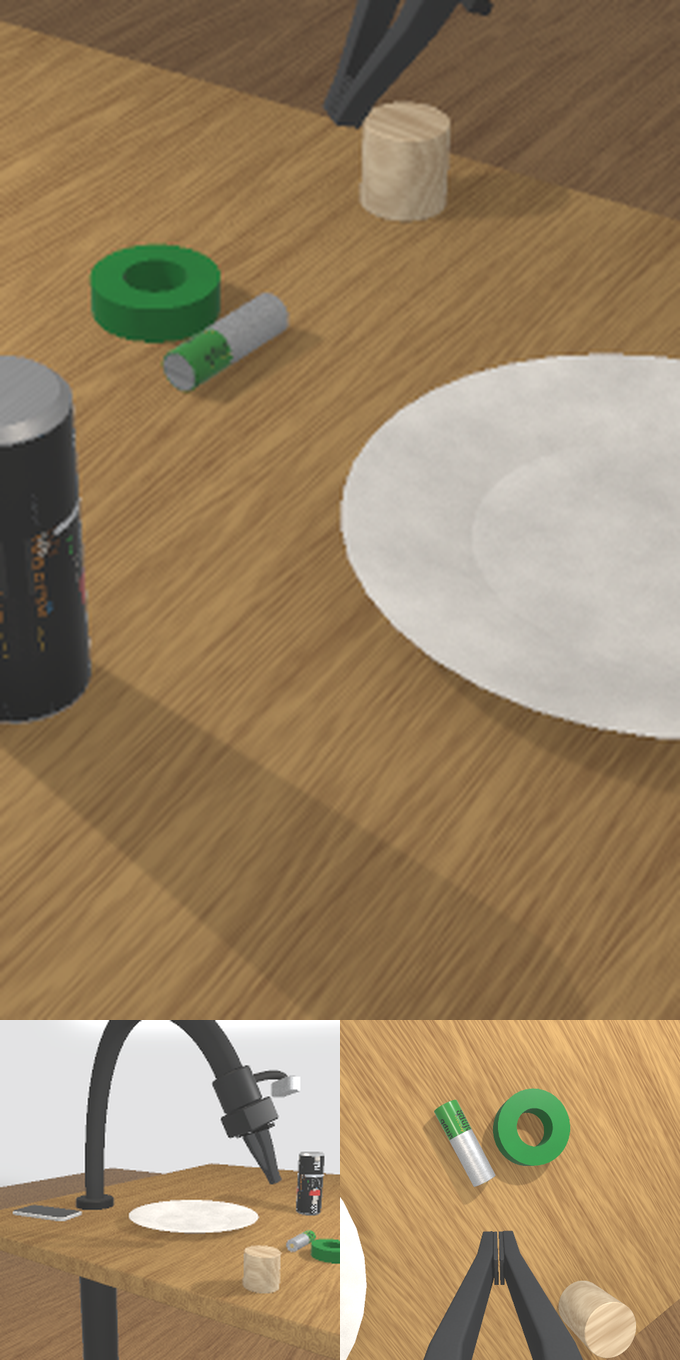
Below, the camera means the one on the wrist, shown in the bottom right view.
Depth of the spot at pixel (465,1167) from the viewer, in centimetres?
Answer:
23.3 centimetres
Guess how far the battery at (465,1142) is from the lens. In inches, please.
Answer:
8.9 inches
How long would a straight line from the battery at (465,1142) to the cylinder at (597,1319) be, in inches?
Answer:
7.0 inches
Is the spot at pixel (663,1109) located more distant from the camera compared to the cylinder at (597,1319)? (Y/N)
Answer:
Y
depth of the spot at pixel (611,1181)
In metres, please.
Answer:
0.288 metres
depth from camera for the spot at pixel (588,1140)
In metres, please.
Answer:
0.279 metres
